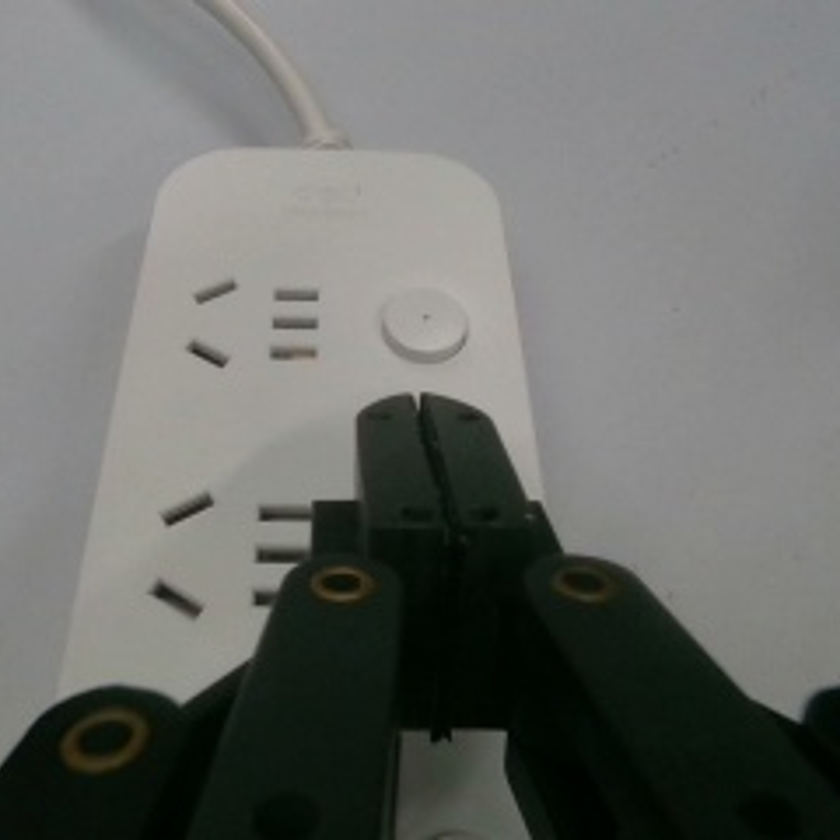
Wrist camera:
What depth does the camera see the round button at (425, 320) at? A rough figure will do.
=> 13cm.
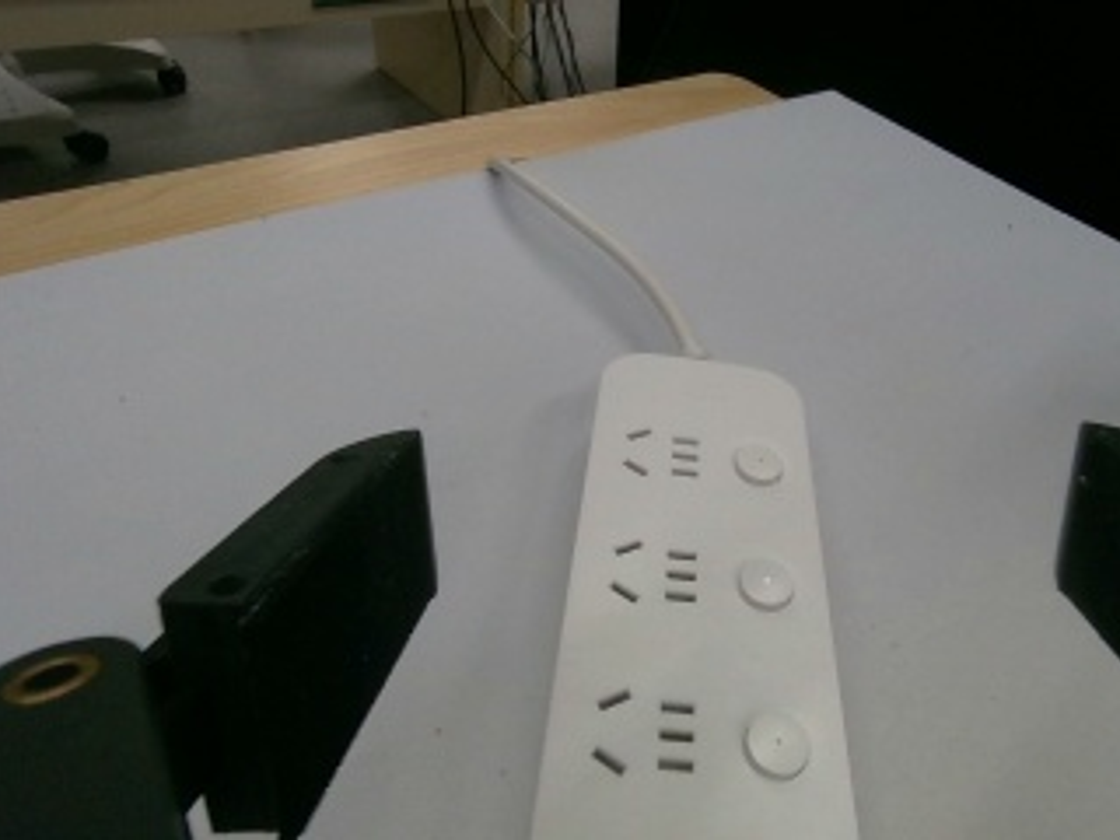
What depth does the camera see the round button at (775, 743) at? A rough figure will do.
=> 17cm.
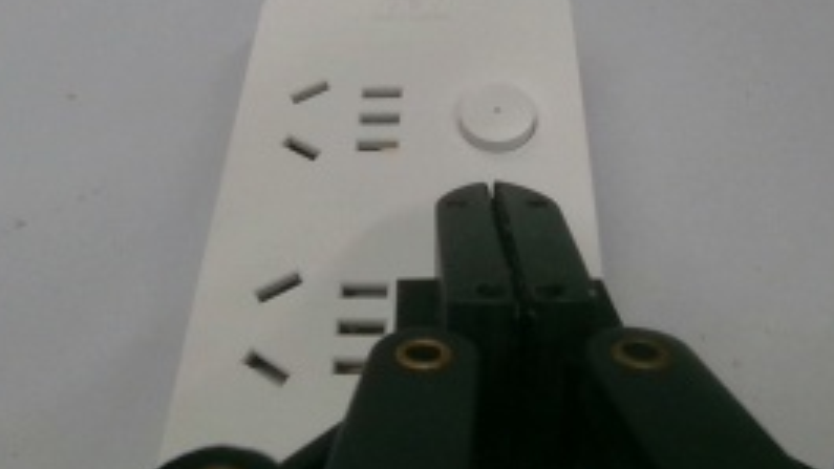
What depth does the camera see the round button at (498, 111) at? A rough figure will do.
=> 13cm.
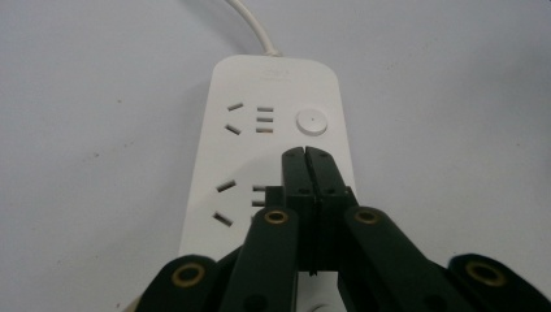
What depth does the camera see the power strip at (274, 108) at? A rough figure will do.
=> 14cm.
